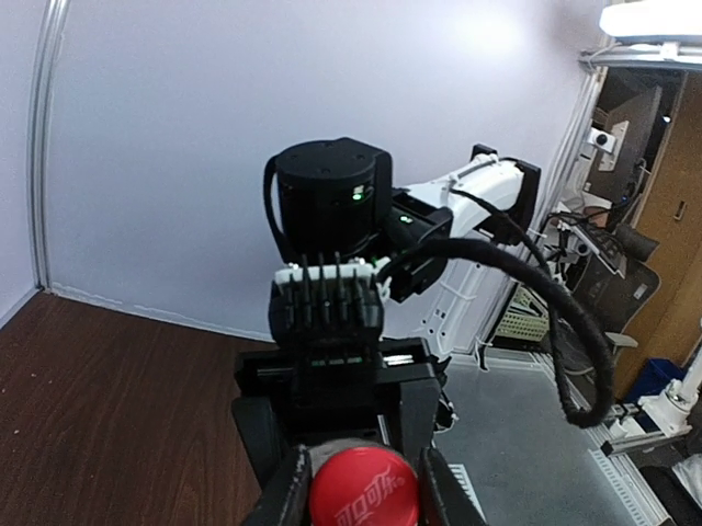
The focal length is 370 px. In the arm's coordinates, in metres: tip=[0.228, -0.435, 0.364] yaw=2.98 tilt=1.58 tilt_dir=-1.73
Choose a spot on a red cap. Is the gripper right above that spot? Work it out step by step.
Red cap: pixel (364, 487)
Where the gripper would land: (364, 465)
Offset right in the image ~ -0.002 m
Offset up in the image ~ -0.012 m
Image right, in the arm's axes = (cos(yaw), sin(yaw)) = (cos(2.98), sin(2.98)) = (-0.987, 0.161)
Image up, in the arm's axes = (-sin(yaw), cos(yaw)) = (-0.161, -0.987)
Move = offset right * image right + offset up * image up = -0.002 * (-0.987, 0.161) + (-0.012) * (-0.161, -0.987) = (0.004, 0.012) m
Goal = tip + move = (0.228, -0.435) + (0.004, 0.012) = (0.232, -0.423) m
Length of the move = sqrt(0.004**2 + 0.012**2) = 0.013 m
Lined up (within 0.02 m)? 0.013 < 0.02, so yes
